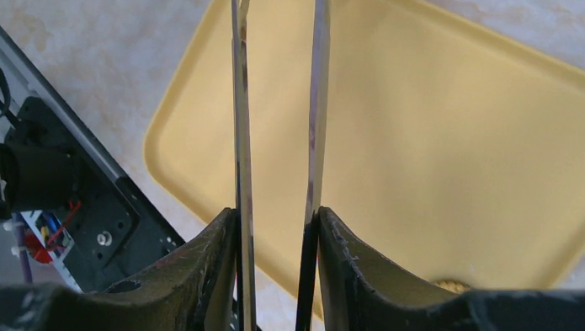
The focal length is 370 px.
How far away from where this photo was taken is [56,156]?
33.7cm

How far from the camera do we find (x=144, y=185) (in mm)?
337

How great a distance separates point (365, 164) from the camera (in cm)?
25.8

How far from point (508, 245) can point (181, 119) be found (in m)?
0.27

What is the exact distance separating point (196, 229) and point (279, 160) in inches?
3.89

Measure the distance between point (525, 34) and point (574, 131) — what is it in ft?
0.22

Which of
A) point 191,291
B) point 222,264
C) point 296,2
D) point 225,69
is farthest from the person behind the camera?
point 225,69

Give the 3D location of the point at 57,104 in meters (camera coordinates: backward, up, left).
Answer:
(-0.378, 0.064, 0.248)

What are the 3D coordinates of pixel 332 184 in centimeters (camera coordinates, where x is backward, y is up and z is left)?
(-26.7, -1.4, -2.9)

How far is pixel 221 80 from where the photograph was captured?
11.94 inches

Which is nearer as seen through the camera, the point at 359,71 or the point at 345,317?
the point at 345,317

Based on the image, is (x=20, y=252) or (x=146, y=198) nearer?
(x=146, y=198)

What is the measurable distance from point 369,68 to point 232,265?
0.19m

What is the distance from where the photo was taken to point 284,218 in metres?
0.28

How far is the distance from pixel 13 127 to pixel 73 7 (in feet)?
0.47

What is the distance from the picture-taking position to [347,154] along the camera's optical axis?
0.26m

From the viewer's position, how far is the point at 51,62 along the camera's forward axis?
1.265 feet

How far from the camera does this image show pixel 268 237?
0.940ft

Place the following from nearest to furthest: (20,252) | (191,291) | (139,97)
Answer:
1. (191,291)
2. (139,97)
3. (20,252)

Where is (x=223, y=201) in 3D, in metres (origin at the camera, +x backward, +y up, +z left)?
(-0.302, -0.030, 0.057)

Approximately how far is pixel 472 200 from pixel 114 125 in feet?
1.05

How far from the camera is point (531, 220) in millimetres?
220

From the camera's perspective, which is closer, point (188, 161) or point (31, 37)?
point (188, 161)
